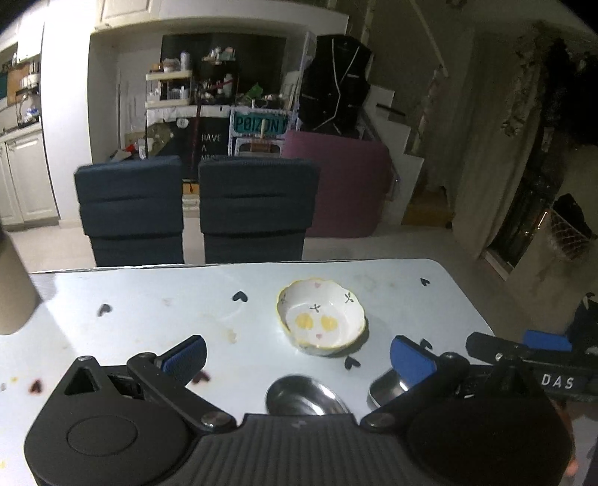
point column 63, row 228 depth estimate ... 1.7 m.
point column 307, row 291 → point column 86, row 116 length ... 2.0 m.
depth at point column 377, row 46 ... 1.4 m.
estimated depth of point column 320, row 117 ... 1.7 m.
